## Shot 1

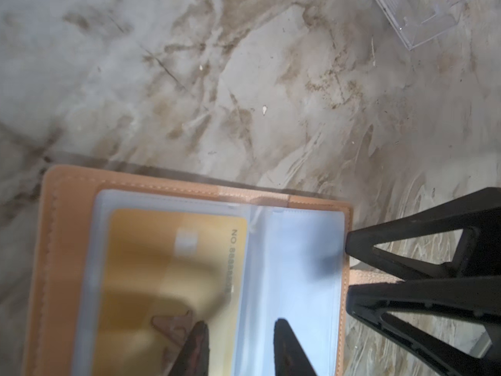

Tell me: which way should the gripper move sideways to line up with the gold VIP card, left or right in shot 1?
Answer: left
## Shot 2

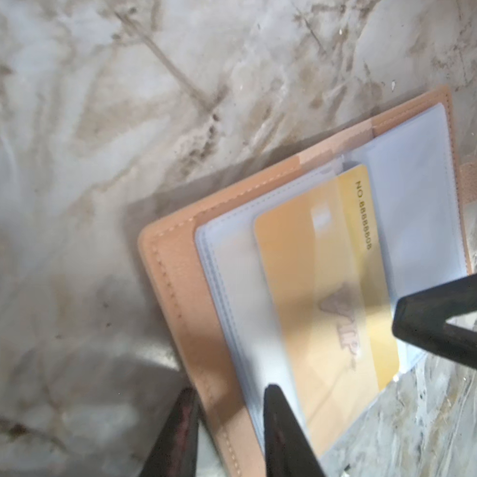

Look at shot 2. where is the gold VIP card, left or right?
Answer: right
